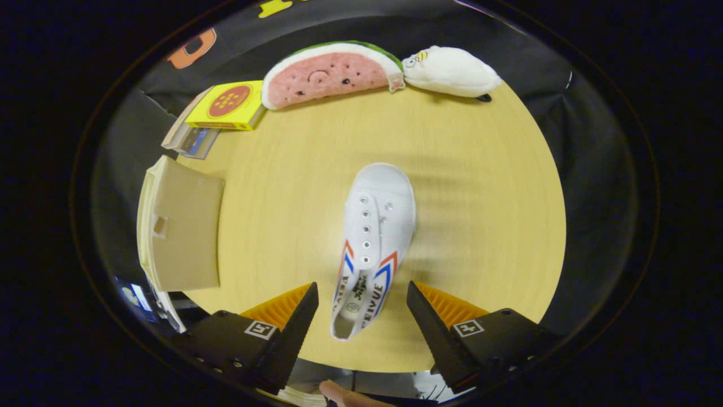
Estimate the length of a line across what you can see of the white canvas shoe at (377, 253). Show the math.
Real size ≈ 6.7 cm
Endpoints: (343, 249), (403, 257)
Size in the image = √((403 − 343)² + (257 − 249)²) = 61 px
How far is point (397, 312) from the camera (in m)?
0.212
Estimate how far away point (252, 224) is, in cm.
27.3
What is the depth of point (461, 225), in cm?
22.9
